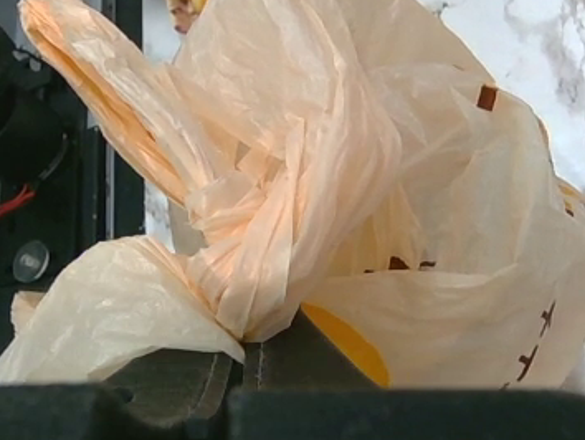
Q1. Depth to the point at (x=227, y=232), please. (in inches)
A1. Its depth is about 4.0 inches.

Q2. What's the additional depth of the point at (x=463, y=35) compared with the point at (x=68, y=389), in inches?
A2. About 13.8 inches further away.

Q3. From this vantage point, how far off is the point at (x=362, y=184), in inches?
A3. Looks like 4.4 inches.

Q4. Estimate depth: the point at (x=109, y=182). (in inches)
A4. 18.0 inches, roughly.

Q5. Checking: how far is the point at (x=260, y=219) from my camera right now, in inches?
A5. Roughly 4.0 inches from the viewpoint.

